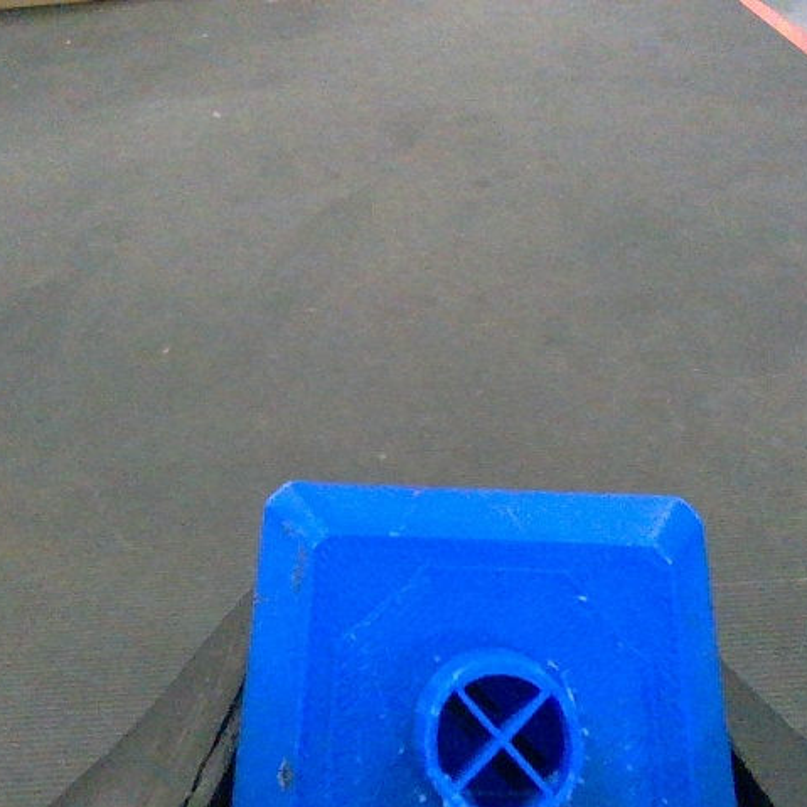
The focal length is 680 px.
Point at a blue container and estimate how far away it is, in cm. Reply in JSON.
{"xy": [464, 649], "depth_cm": 6.6}
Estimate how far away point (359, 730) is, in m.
0.063
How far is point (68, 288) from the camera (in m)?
0.536
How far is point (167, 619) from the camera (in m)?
0.322
